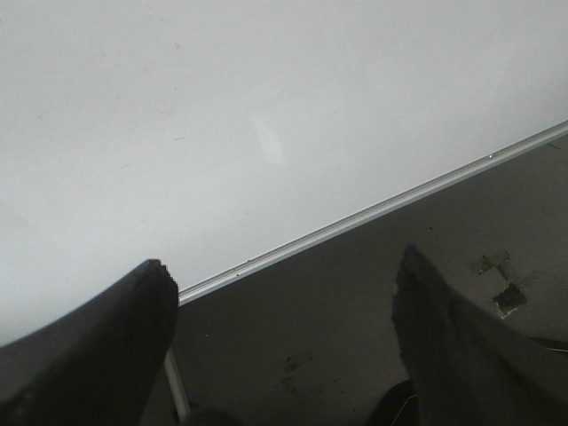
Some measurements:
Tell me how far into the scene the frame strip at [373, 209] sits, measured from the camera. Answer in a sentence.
Seen from the camera, the frame strip at [373, 209] lies at a depth of 17.3 in.
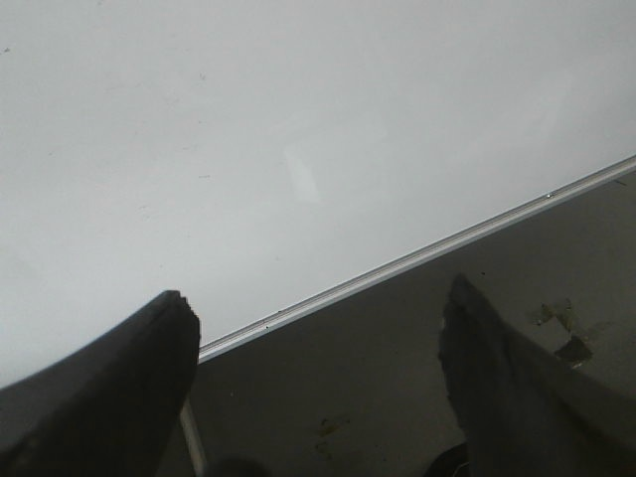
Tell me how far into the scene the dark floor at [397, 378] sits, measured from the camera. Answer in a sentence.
Seen from the camera, the dark floor at [397, 378] lies at a depth of 42.3 in.
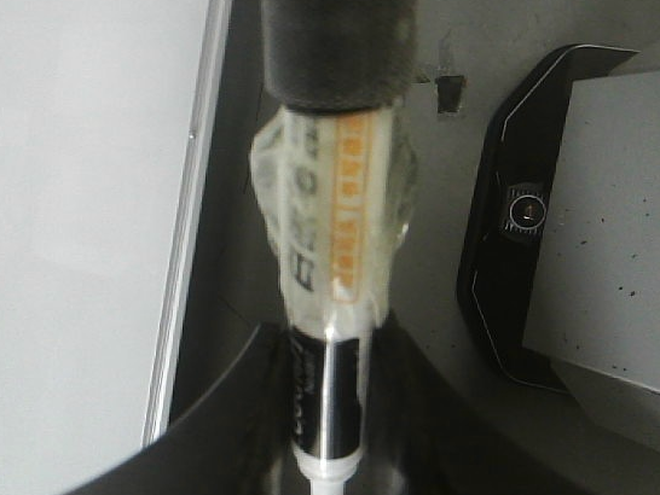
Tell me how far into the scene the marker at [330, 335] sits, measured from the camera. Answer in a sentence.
Seen from the camera, the marker at [330, 335] lies at a depth of 4.2 in.
